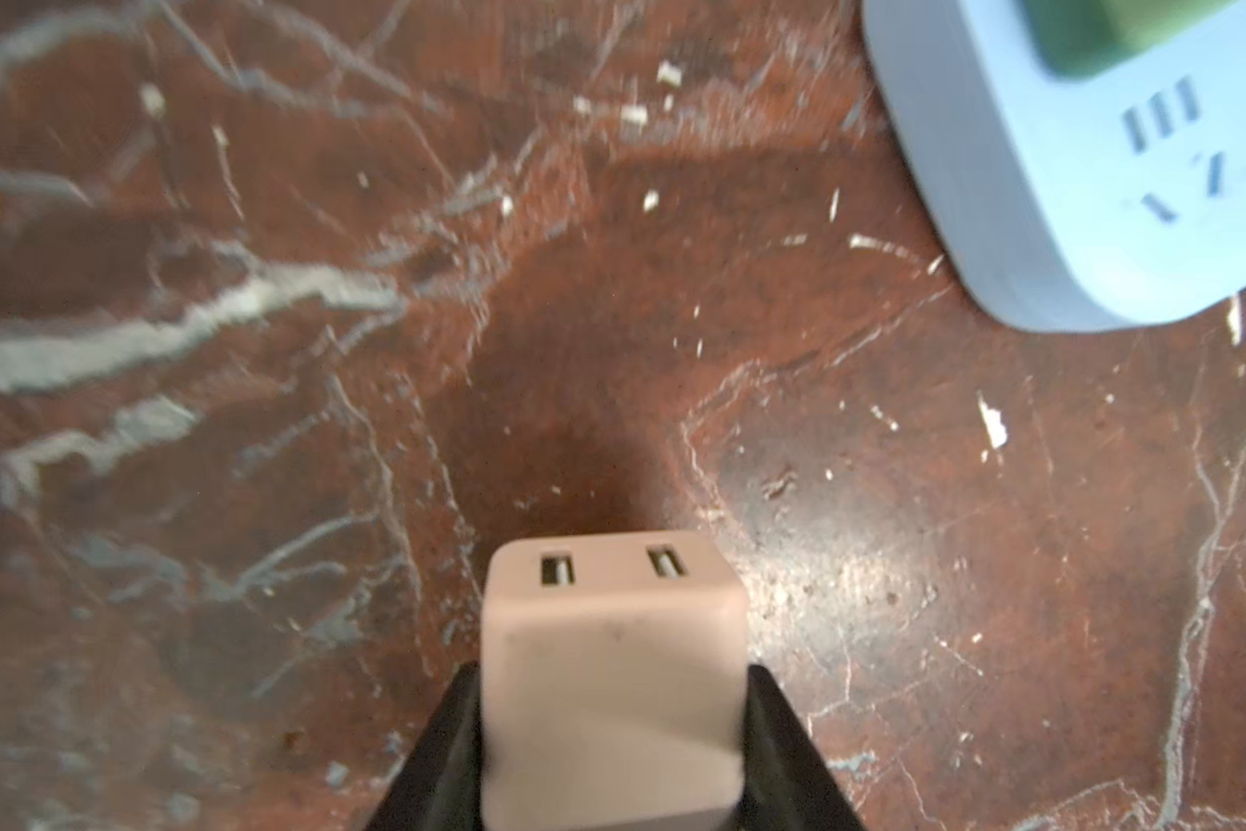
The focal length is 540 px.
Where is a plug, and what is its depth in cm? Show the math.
Position in the image: (613, 616)
Edges: (481, 703), (744, 703)
Apparent size = 744 - 481 = 263 px
Real size ≈ 3.8 cm
Distance from the camera = focal length × real size / apparent size = 540 × 3.8 / 263 = 7.8 cm
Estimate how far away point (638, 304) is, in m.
0.12
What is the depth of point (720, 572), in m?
0.09
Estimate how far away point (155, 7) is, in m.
0.10
